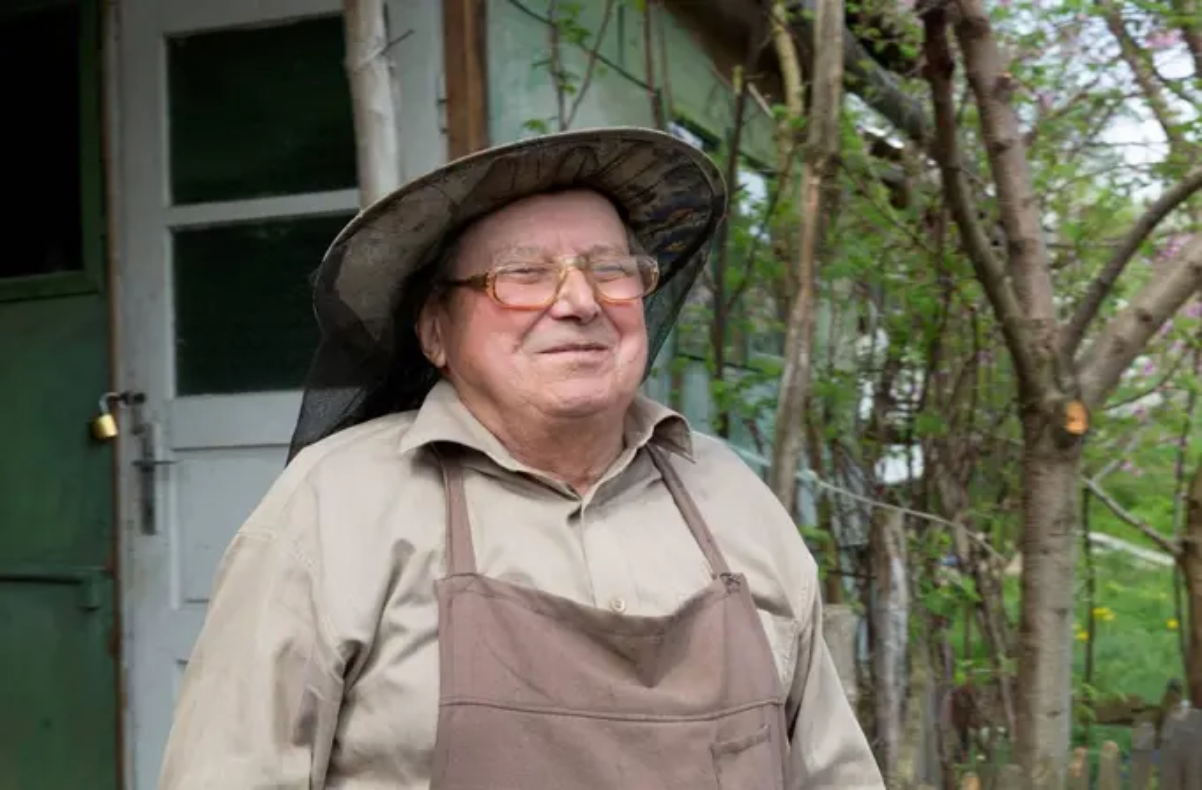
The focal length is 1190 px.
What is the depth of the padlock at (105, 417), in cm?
355.8
